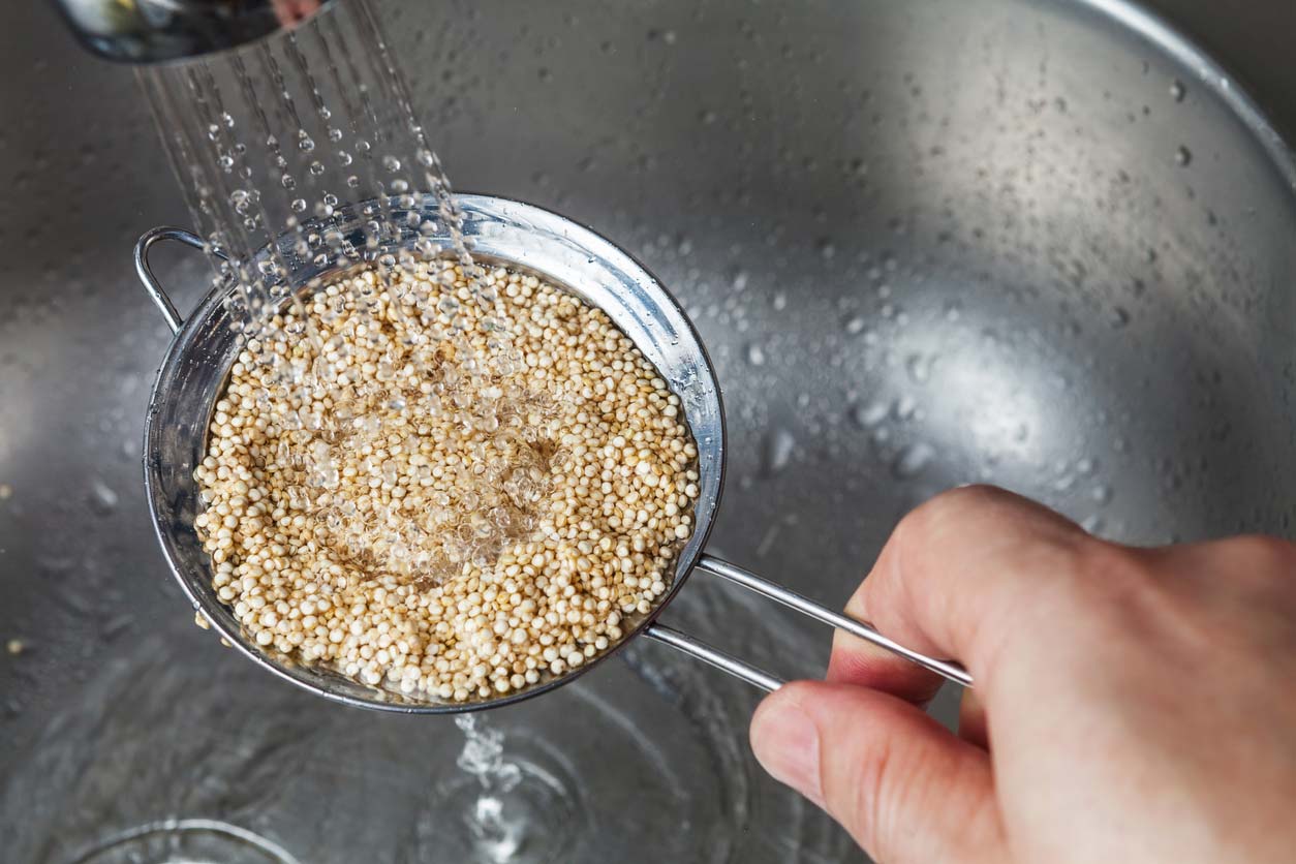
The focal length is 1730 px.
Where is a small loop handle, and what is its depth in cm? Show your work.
Location: (149, 275)
Opposite edges: (163, 225), (172, 332)
Size in pixels = sqrt((172 - 163)^2 + (332 - 225)^2) = 107 px
Physical size ≈ 1.5 cm
Distance from the camera = focal length * physical size / size in pixels = 1730 * 1.5 / 107 = 24.3 cm
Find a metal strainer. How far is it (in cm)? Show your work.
Location: (504, 246)
Opposite edges: (154, 395), (970, 680)
Size in pixels = sqrt((970 - 154)^2 + (680 - 395)^2) = 864 px
Physical size ≈ 12.3 cm
Distance from the camera = focal length * physical size / size in pixels = 1730 * 12.3 / 864 = 24.6 cm
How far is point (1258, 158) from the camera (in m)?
0.25
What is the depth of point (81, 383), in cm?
30.4
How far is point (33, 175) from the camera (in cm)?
29.0
